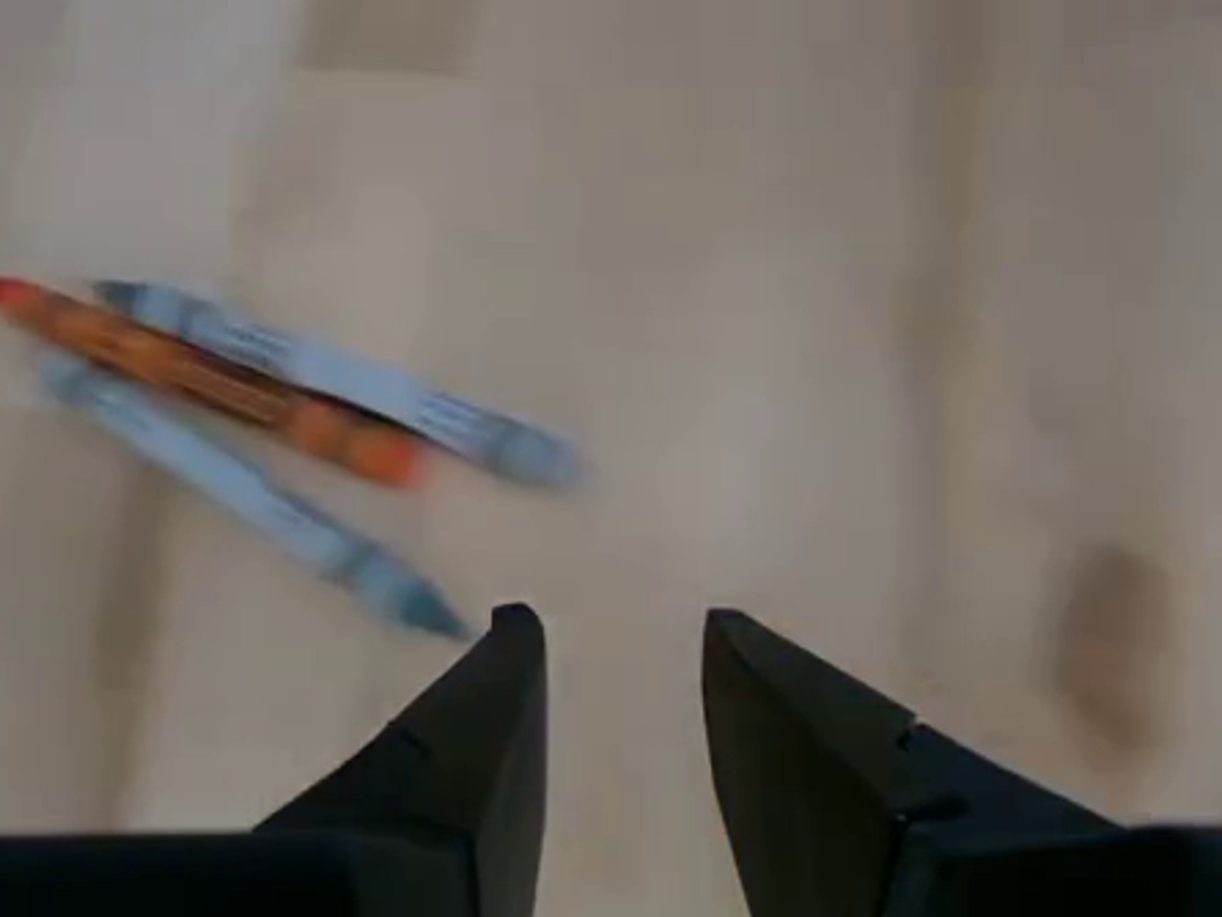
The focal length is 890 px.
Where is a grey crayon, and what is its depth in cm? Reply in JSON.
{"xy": [495, 440], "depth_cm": 15.1}
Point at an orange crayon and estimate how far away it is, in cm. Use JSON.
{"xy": [319, 426], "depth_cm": 15.2}
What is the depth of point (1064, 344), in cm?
14.6
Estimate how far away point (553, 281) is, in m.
0.158
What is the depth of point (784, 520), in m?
0.148
